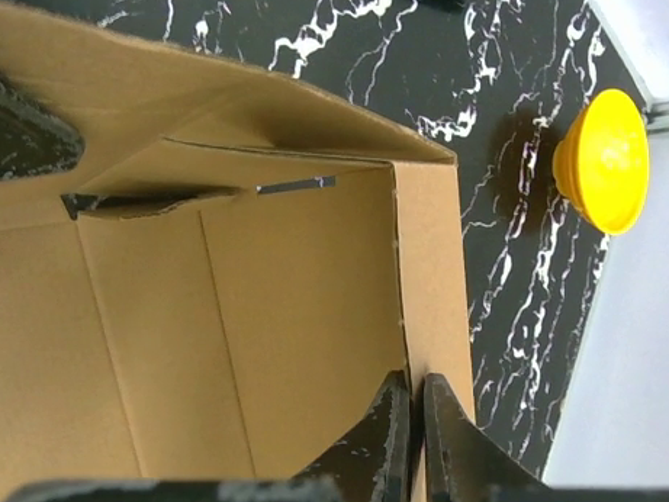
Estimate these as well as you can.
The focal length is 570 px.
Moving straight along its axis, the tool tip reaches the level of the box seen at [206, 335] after 0.11 m.
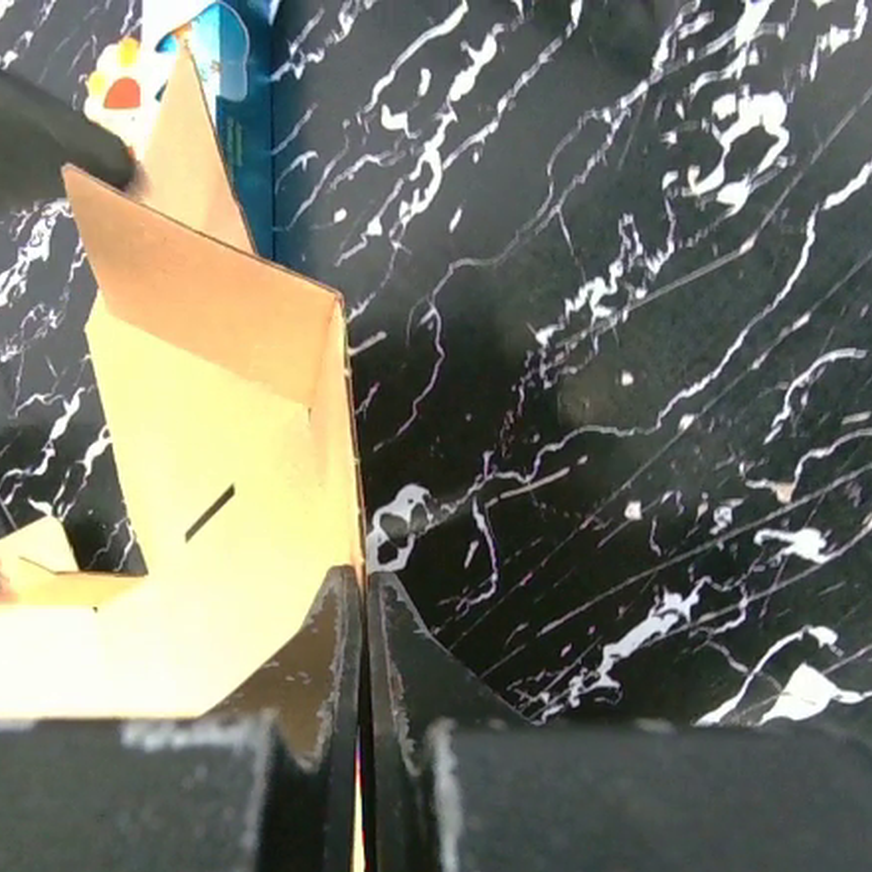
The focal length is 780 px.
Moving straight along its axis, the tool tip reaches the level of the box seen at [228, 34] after 0.31 m.
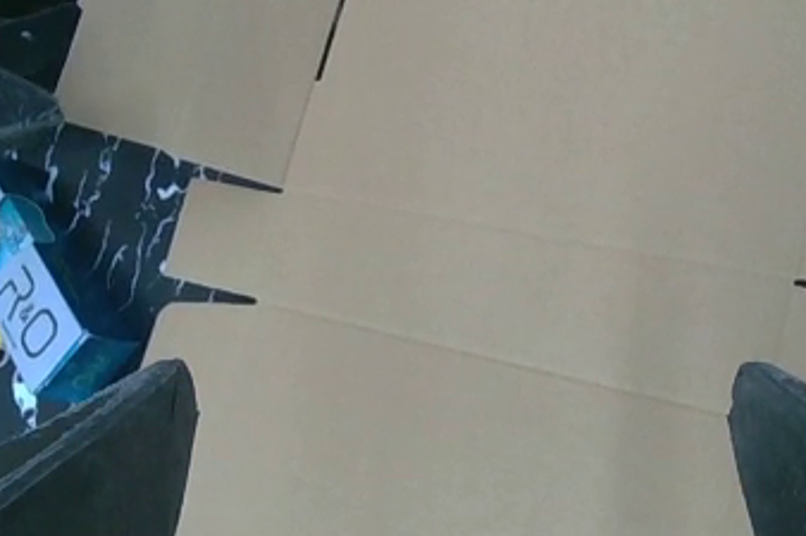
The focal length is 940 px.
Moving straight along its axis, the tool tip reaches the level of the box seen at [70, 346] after 0.20 m.
